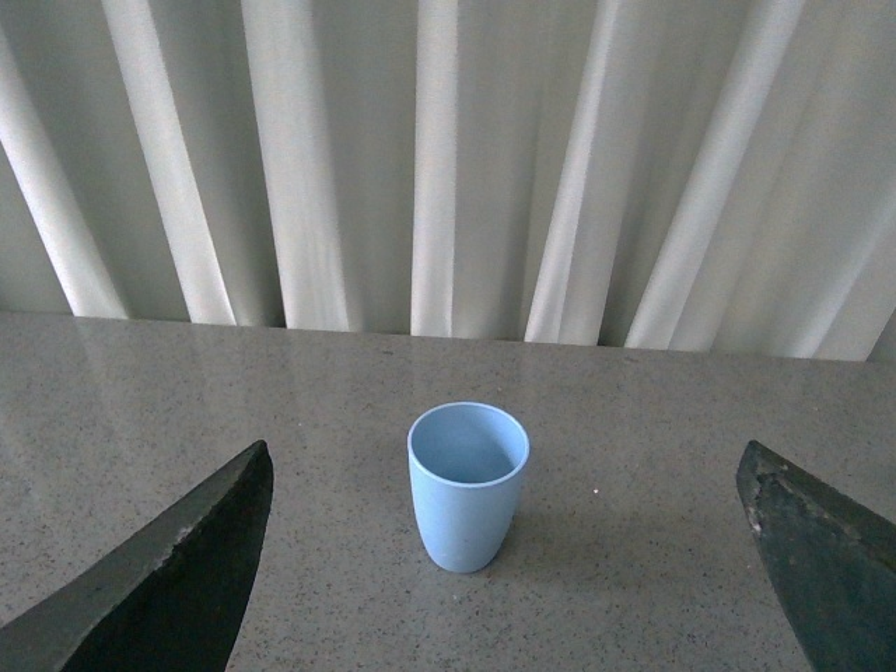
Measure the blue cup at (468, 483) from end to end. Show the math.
Physical size ≈ 11.8 cm
Opposite edges: (468, 402), (468, 571)
Apparent size = 571 - 402 = 169 px
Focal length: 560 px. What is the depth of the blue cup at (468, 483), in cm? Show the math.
Distance from the camera = focal length · physical size / apparent size = 560 · 11.8 / 169 = 39.1 cm
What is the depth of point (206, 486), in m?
0.084
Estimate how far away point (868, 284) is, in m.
0.585
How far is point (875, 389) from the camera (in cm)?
59.6
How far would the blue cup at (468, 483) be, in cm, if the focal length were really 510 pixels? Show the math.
Distance from the camera = focal length · physical size / apparent size = 510 · 11.8 / 169 = 35.6 cm
